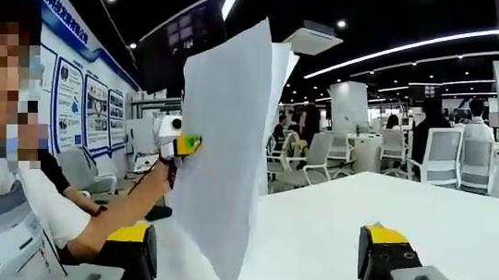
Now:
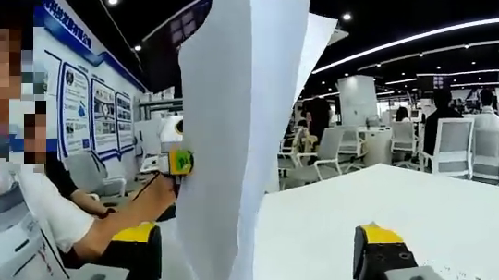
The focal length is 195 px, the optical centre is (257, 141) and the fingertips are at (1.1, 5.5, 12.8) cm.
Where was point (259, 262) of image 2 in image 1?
[252, 261]
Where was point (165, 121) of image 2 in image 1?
[160, 119]
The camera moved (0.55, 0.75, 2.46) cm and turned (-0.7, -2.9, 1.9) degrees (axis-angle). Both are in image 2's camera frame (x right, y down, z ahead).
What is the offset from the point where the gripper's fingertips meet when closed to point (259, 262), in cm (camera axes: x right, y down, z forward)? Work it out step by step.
Match in image 1: (252, 261)
Lens distortion: too large to triangulate
Depth ≈ 32.4 cm
Right of the camera ≈ 0.4 cm
Down from the camera ≈ 23.5 cm
Offset = (right, down, depth) - fingertips = (0.4, 23.5, 32.4) - (1.1, 5.5, 12.8) = (-0.7, 18.0, 19.6) cm
Is that point where the fingertips would close? no
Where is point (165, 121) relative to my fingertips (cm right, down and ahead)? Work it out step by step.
Match in image 1: (160, 119)
Lens distortion: small
Corrected for the turn = (160, 119) rotated by (0.7, 2.9, -1.9) degrees = (171, 120)
Shift in x = 171 - 165 = 6 px, too small to triangulate
Depth ≈ 29.4 cm
Right of the camera ≈ -15.0 cm
Down from the camera ≈ -3.3 cm
Offset = (right, down, depth) - fingertips = (-15.0, -3.3, 29.4) - (1.1, 5.5, 12.8) = (-16.1, -8.8, 16.6) cm
Is that point where the fingertips would close? no
